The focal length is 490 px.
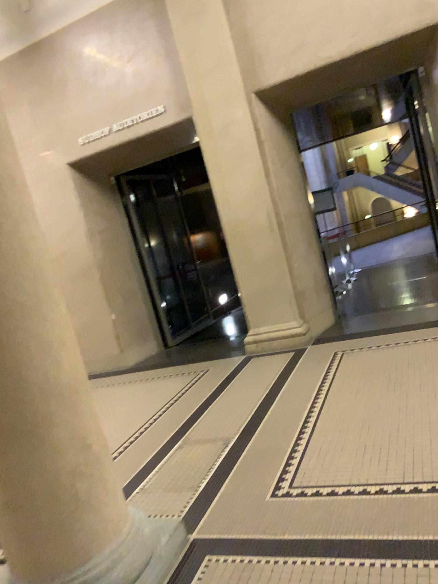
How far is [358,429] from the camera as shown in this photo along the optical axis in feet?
9.87

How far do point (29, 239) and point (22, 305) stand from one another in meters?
0.26

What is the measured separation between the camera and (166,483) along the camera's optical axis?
2.96 meters

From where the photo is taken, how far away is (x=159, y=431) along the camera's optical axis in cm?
381

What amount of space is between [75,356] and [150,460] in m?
1.53

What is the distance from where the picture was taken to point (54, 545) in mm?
1949

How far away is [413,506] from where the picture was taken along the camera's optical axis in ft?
7.13

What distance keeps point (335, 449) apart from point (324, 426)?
0.34 metres

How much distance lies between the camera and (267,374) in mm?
4531

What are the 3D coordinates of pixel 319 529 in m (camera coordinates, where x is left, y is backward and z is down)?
(-0.45, -2.18, 1.09)

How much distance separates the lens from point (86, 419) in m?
2.06

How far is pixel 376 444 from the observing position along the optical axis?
9.05 ft

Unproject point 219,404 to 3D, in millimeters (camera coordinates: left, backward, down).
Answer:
(-9, -4082, 988)

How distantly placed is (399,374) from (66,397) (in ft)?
8.63

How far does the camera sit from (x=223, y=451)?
3.19m

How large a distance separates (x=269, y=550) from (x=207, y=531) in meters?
0.37

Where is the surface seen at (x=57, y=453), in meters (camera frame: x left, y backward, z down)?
(0.63, -1.93, 0.66)

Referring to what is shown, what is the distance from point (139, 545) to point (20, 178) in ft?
5.27
